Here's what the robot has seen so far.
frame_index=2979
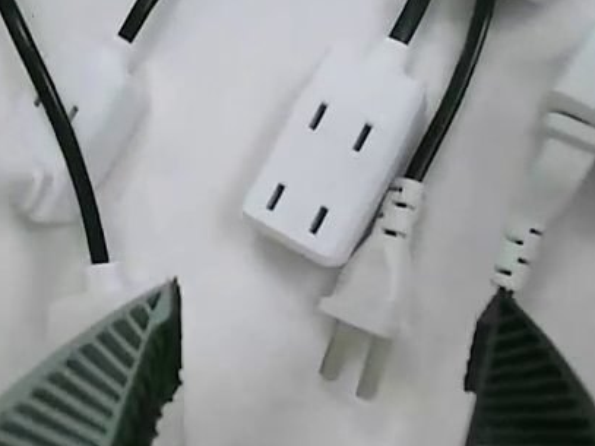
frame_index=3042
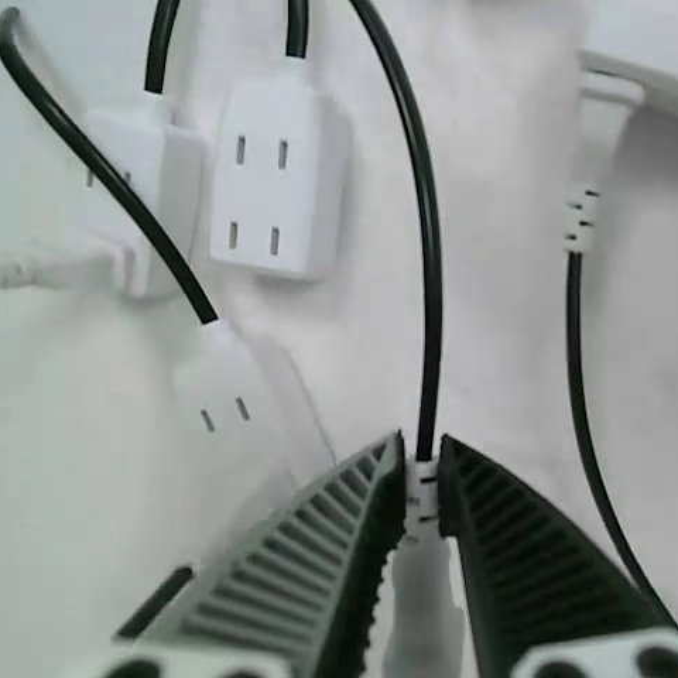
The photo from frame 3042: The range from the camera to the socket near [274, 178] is 148 mm.
